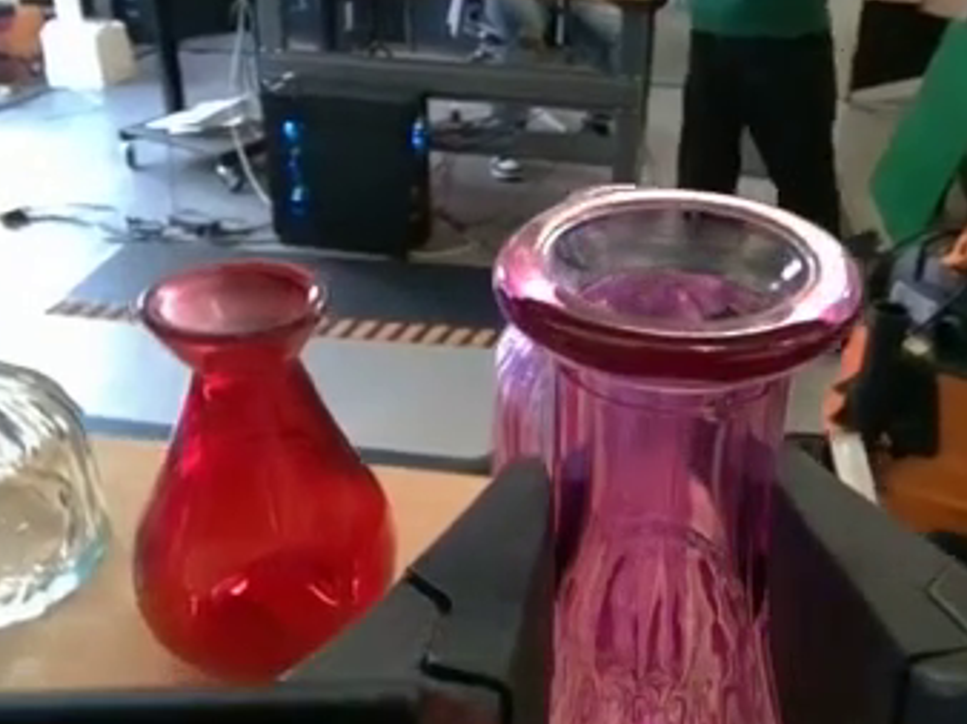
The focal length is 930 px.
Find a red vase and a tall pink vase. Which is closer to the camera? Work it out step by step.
Red vase: pixel (267, 550), depth: about 23.6 cm
Tall pink vase: pixel (679, 293), depth: about 10.0 cm
Comparison: 10.0 < 23.6
Closer: tall pink vase
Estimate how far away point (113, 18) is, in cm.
437.8
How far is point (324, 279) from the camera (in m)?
2.773
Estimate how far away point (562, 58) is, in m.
3.070
